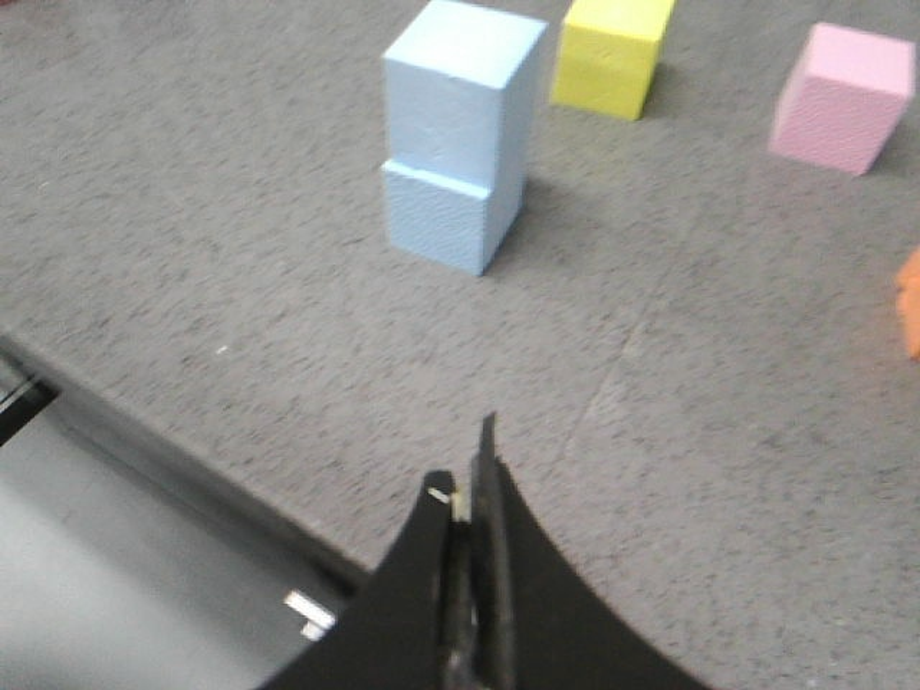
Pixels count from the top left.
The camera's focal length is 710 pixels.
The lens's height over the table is 30.3 cm.
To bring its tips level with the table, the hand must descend 19.1 cm.
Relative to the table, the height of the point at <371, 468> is 0.0 cm.
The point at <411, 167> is 6.0 cm above the table.
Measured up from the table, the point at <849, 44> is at 6.0 cm.
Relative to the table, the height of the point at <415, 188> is 5.1 cm.
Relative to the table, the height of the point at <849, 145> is 1.9 cm.
